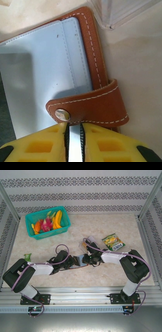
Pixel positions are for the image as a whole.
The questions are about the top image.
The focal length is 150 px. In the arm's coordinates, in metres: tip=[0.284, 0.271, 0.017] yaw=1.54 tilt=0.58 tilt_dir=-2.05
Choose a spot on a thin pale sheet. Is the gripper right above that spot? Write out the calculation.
Thin pale sheet: at (72, 148)
Spot straight below the gripper: (76, 129)
Error right in the picture ~ -0.003 m
Error up in the picture ~ -0.014 m
Picture right, in the arm's axes = (cos(yaw), sin(yaw)) = (cos(1.54), sin(1.54)) = (0.031, 1.000)
Picture up, in the arm's axes = (-sin(yaw), cos(yaw)) = (-1.000, 0.031)
Move = error right * picture right + error up * picture up = -0.003 * (0.031, 1.000) + (-0.014) * (-1.000, 0.031) = (0.014, -0.003) m
New position = tip + move = (0.284, 0.271) + (0.014, -0.003) = (0.298, 0.268) m
Length of the move = sqrt(0.014**2 + (-0.003)**2) = 0.014 m
Lined up (within 0.02 m)? 0.014 < 0.02, so yes
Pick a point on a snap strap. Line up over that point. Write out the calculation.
Snap strap: at (86, 109)
Spot straight below the gripper: (76, 129)
Error right in the picture ~ 0.008 m
Error up in the picture ~ 0.017 m
Picture right, in the arm's axes = (cos(yaw), sin(yaw)) = (cos(1.54), sin(1.54)) = (0.031, 1.000)
Picture up, in the arm's axes = (-sin(yaw), cos(yaw)) = (-1.000, 0.031)
Move = error right * picture right + error up * picture up = 0.008 * (0.031, 1.000) + 0.017 * (-1.000, 0.031) = (-0.017, 0.009) m
New position = tip + move = (0.284, 0.271) + (-0.017, 0.009) = (0.267, 0.280) m
Length of the move = sqrt((-0.017)**2 + 0.009**2) = 0.019 m
Lined up to begin with (within 0.02 m)? 0.019 < 0.02, so yes
